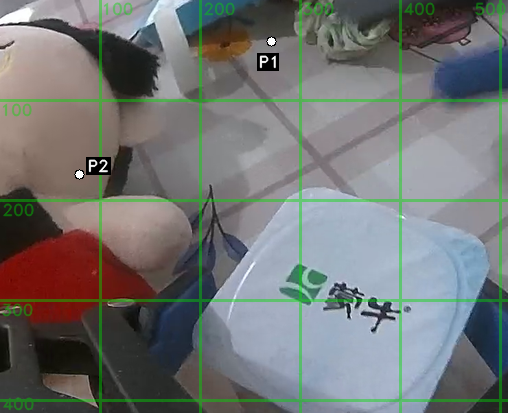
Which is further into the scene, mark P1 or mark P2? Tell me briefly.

My answer is mark P1.

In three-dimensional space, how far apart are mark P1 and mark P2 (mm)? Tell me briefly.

approx 172 mm

